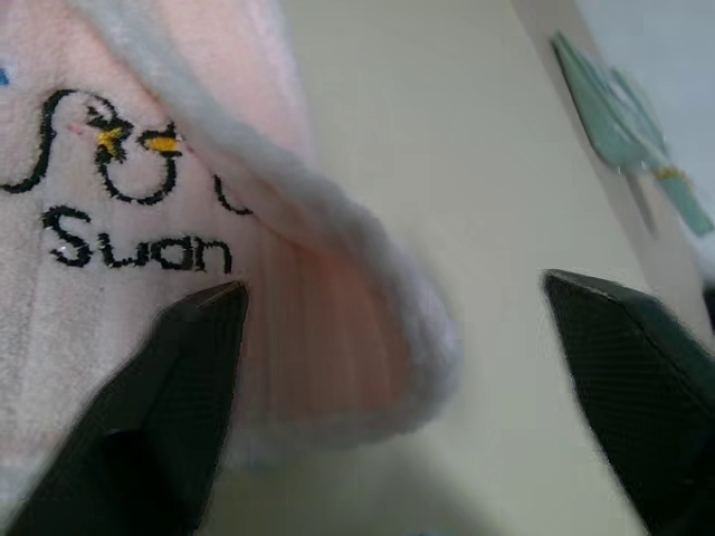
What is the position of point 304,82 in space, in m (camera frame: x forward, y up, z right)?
(0.165, 0.070, -0.018)

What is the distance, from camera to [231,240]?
0.124 m

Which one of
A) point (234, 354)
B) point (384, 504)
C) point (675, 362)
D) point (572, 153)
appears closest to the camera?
point (675, 362)

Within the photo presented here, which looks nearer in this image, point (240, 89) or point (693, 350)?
point (693, 350)

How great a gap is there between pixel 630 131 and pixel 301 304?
416 mm

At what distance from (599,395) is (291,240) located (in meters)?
0.087

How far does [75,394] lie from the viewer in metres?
0.089

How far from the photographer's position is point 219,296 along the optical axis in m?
0.085

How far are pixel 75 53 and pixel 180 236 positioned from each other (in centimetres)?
5.4

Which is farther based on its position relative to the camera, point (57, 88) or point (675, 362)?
point (57, 88)

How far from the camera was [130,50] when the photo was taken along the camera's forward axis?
12.2cm

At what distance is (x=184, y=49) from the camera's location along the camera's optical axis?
133mm

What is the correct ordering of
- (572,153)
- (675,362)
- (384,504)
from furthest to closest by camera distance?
(572,153) > (384,504) > (675,362)

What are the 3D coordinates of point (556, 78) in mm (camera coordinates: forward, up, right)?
(403, 174, 189)

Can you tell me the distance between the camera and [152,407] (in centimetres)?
5.9

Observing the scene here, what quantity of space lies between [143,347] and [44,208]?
0.054 m

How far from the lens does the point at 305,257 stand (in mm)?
131

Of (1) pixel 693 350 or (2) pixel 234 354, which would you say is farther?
(2) pixel 234 354

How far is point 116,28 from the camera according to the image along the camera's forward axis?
0.121 m

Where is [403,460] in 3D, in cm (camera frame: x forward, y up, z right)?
(13.6, -6.0, 1.6)

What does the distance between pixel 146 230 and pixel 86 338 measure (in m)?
0.031

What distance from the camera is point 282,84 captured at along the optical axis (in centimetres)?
15.6
